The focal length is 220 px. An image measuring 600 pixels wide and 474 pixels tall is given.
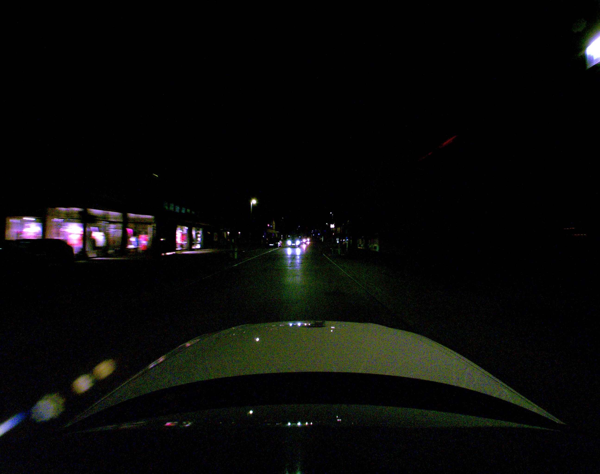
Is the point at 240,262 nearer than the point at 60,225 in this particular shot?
Yes

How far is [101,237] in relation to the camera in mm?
17723

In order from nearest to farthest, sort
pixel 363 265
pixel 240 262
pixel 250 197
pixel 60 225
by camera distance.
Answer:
pixel 363 265, pixel 240 262, pixel 60 225, pixel 250 197

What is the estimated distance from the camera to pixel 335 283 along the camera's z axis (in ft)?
24.8

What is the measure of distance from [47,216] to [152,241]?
225 inches

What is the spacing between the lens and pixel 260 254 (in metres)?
20.4

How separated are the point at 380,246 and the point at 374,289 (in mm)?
15242

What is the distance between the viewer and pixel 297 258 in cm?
1678

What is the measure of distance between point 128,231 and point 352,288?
1850 cm

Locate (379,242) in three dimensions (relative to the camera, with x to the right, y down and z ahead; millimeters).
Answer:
(7092, 624, 21308)

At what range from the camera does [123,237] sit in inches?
667

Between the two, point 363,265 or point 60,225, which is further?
point 60,225

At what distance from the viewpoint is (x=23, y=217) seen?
47.2 feet

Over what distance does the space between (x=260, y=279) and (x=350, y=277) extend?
135 inches

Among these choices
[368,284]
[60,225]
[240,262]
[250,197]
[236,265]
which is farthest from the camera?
[250,197]

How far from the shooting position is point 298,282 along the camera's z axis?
7696 millimetres

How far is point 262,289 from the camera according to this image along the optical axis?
6762 millimetres

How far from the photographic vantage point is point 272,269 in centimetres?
1090

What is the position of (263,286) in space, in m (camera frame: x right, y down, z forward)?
(-1.31, 1.60, 7.15)

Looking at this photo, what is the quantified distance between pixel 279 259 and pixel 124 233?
1205 centimetres

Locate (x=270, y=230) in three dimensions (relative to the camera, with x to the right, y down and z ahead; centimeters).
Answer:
(-742, -109, 4869)

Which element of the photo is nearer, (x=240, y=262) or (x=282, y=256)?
(x=240, y=262)

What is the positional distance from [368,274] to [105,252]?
17.7 metres
